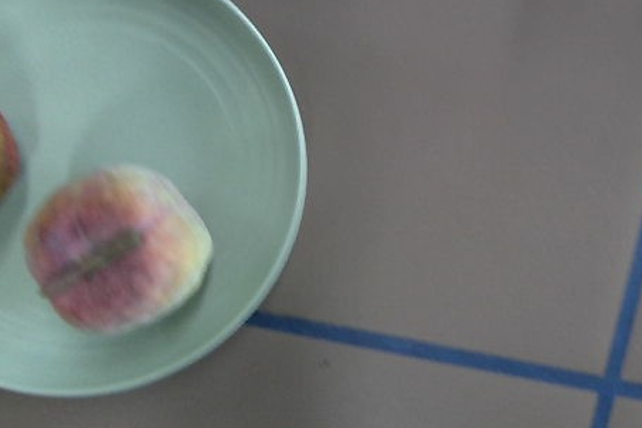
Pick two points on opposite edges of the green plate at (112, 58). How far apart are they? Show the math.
Real span ≈ 14.9 cm
Opposite edges: (24, 166), (305, 166)
Span in the image = 305 − 24 = 281 px
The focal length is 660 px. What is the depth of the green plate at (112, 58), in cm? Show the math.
Depth = focal length × real span ÷ span in the image = 660 × 14.9 ÷ 281 = 35.0 cm
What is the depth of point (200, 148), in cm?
34.5
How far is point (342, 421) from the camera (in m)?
0.361
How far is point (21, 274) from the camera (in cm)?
33.9
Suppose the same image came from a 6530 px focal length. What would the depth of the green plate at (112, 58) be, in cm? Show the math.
Depth = focal length × real span ÷ span in the image = 6530 × 14.9 ÷ 281 = 346.3 cm
